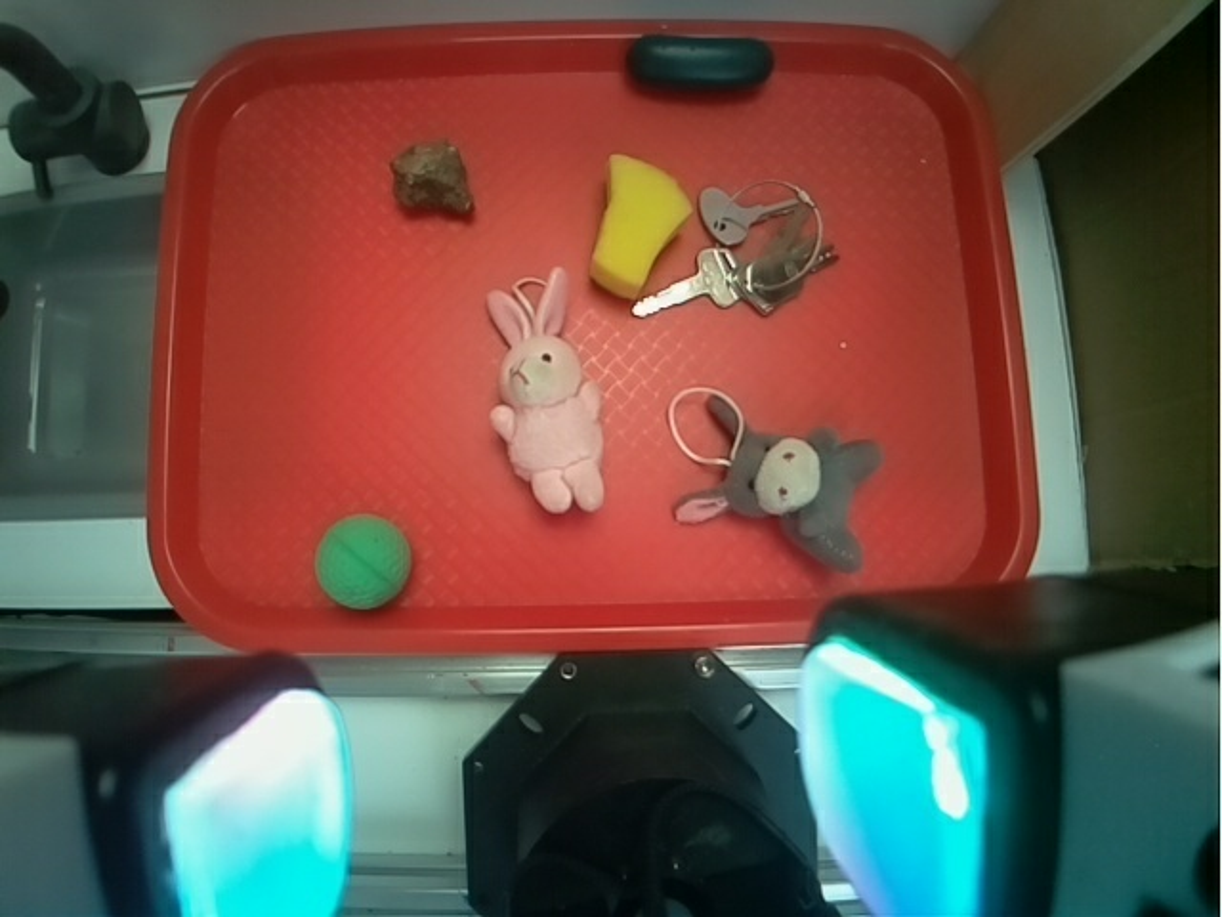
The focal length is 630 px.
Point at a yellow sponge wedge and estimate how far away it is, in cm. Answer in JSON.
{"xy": [638, 224], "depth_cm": 27.8}
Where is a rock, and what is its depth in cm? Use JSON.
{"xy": [434, 174], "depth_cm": 28.2}
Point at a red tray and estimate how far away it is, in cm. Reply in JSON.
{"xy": [571, 621], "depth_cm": 27.2}
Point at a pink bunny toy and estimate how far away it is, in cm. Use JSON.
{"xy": [545, 398], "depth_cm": 25.9}
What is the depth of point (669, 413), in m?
0.29
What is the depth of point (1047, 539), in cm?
29.3
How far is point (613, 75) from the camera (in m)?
0.31
